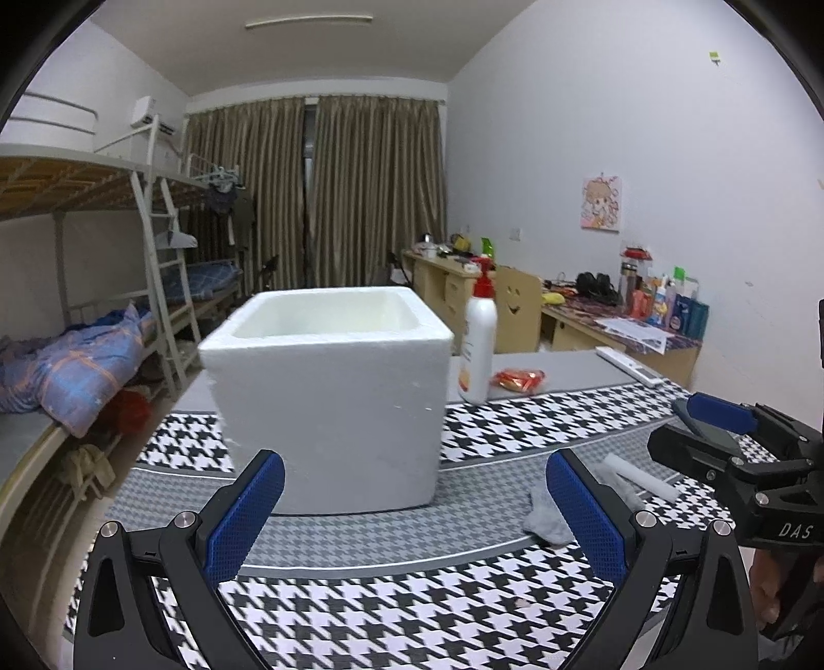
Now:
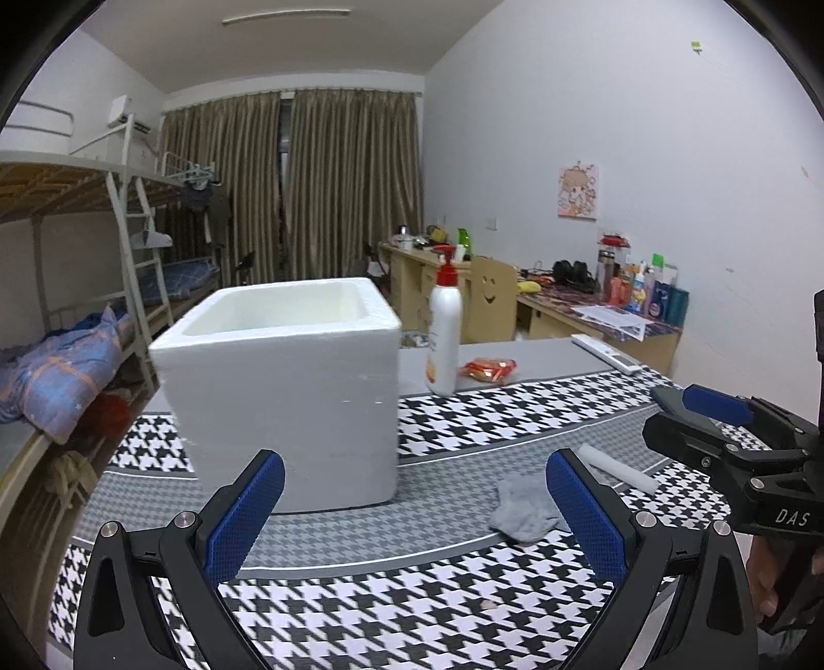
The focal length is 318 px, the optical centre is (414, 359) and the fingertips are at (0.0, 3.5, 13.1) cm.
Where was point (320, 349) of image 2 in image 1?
[369, 356]
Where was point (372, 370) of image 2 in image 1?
[422, 378]
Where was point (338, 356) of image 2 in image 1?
[388, 364]
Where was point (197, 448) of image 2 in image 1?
[242, 449]
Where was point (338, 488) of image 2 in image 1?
[379, 491]
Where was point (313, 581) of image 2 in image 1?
[354, 581]
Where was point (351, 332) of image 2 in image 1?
[408, 341]
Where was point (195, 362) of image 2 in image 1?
[246, 364]
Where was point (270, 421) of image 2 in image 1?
[315, 426]
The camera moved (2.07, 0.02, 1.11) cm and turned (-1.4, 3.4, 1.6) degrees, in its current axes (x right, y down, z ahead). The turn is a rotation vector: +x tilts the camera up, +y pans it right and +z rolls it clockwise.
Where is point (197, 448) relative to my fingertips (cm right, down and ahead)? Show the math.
Same point in image 1: (242, 449)
Lens distortion: too large to triangulate
Depth ≈ 18.4 cm
Right of the camera ≈ -15.7 cm
Down from the camera ≈ 6.4 cm
Offset = (right, down, depth) − fingertips = (-15.7, 6.4, 18.4) − (0.0, 3.5, 13.1) = (-15.7, 2.9, 5.3) cm
Between the fingers? no
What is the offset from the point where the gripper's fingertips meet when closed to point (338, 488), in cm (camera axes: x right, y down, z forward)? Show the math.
Same point in image 1: (379, 491)
Lens distortion: too large to triangulate
Depth ≈ 23.0 cm
Right of the camera ≈ -6.0 cm
Down from the camera ≈ 10.2 cm
Offset = (right, down, depth) − fingertips = (-6.0, 10.2, 23.0) − (0.0, 3.5, 13.1) = (-6.0, 6.7, 9.9) cm
Between the fingers? no
